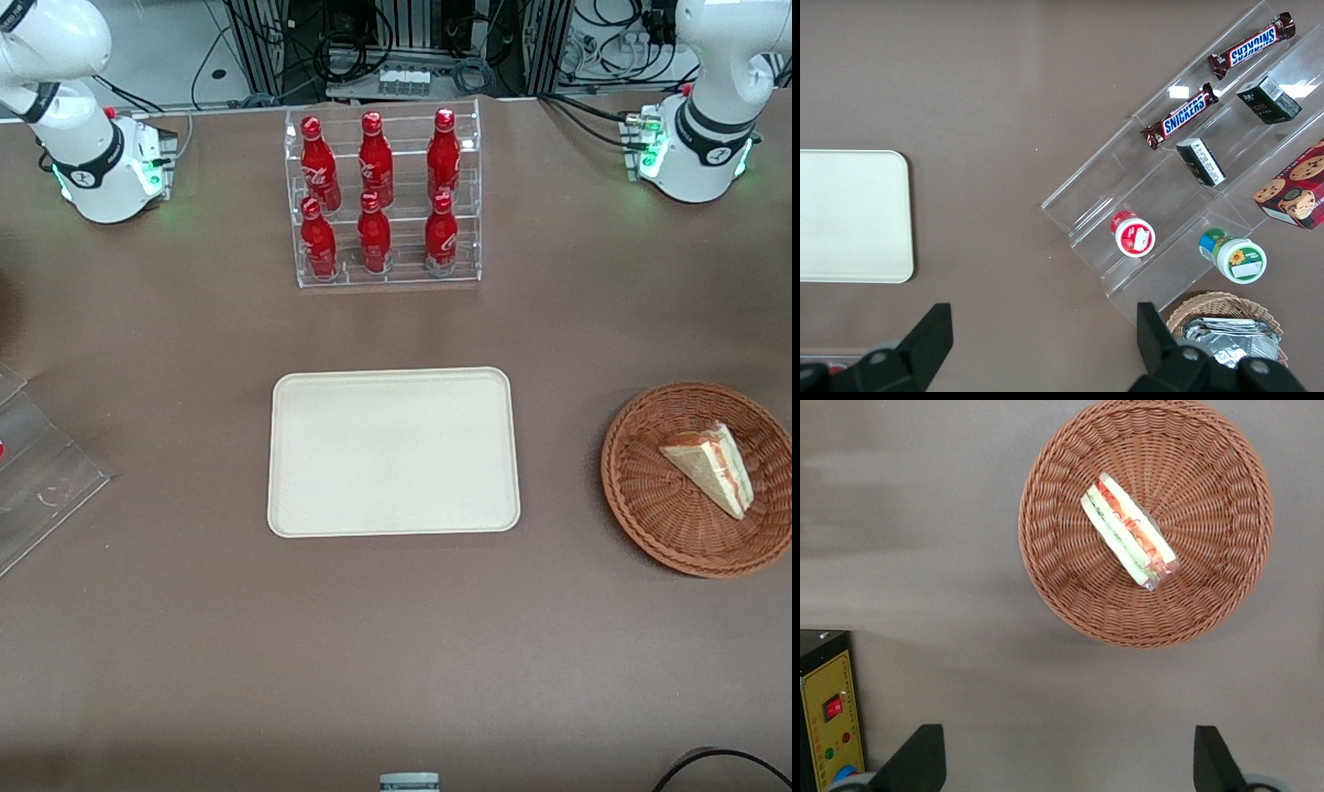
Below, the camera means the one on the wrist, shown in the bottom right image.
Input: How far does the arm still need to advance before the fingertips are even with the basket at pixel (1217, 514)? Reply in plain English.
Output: The approach depth from the fingertips to the basket at pixel (1217, 514) is about 38.2 cm.
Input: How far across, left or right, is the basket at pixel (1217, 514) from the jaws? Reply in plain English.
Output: Measured sideways from the fingers, the position of the basket at pixel (1217, 514) is 15.4 cm right.
